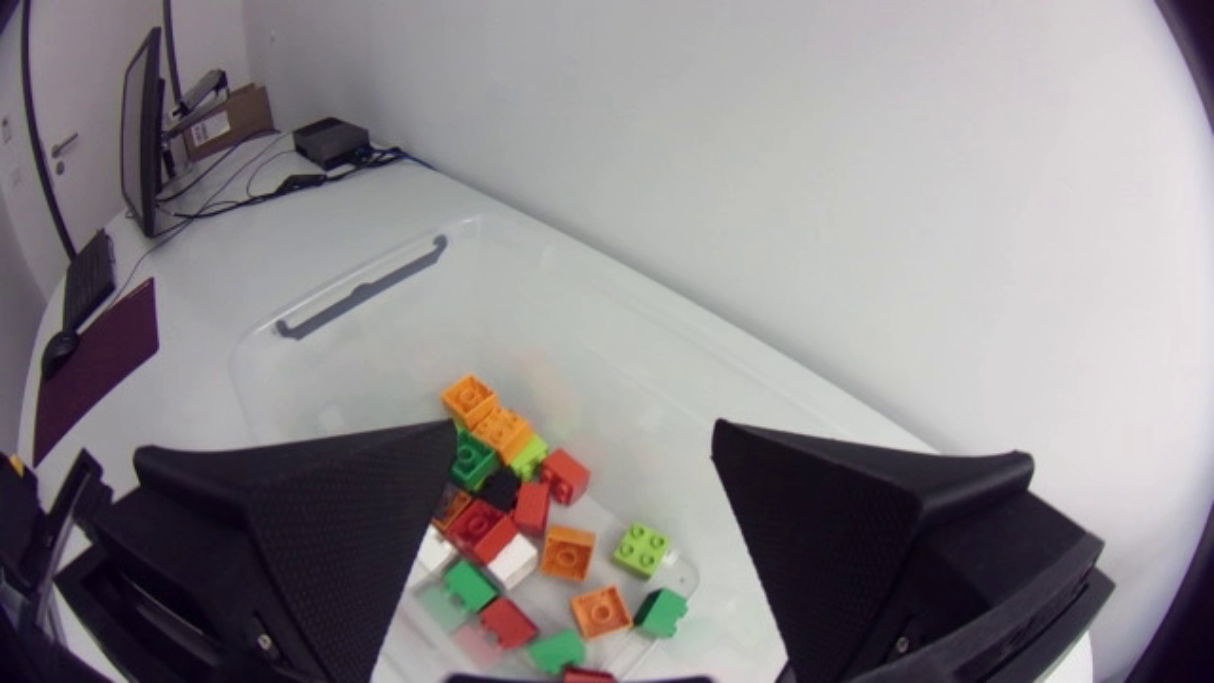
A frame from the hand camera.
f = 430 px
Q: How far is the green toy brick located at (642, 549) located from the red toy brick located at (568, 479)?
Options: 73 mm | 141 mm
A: 73 mm
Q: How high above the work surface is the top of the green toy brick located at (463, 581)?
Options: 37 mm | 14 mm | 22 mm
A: 37 mm
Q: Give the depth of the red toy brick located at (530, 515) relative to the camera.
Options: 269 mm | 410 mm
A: 269 mm
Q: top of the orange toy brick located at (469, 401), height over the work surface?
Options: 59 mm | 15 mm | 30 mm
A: 59 mm
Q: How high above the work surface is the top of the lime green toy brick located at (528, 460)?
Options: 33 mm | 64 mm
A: 33 mm
